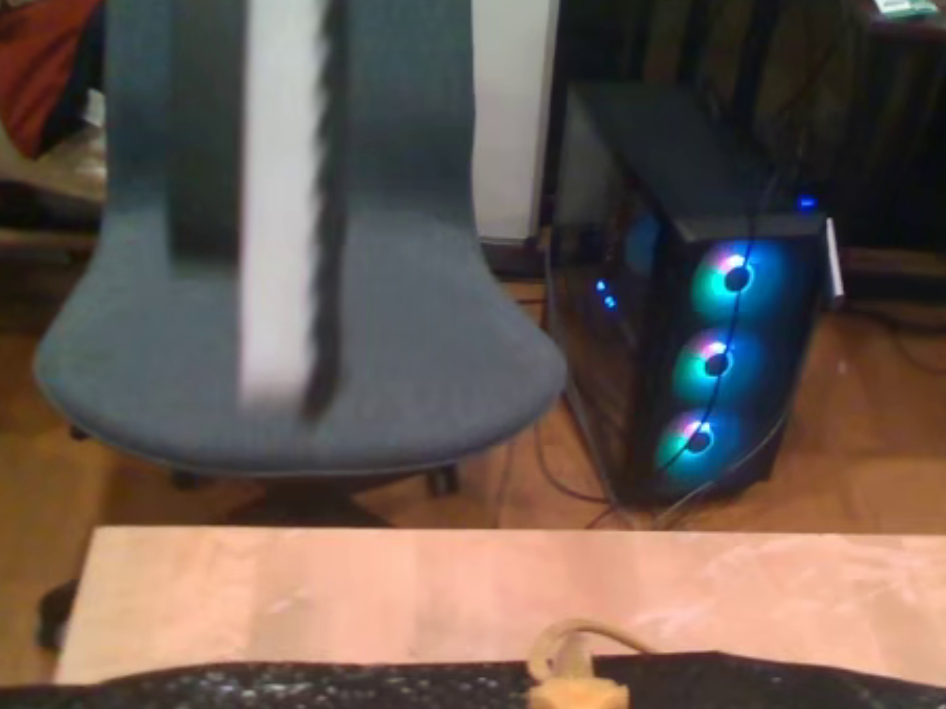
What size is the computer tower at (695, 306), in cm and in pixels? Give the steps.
True size ≈ 66.6 cm
Opposite edges: (695, 99), (695, 492)
Size in pixels = 492 - 99 = 393 px
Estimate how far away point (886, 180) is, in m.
2.709
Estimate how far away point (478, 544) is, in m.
0.742
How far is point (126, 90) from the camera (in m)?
1.377
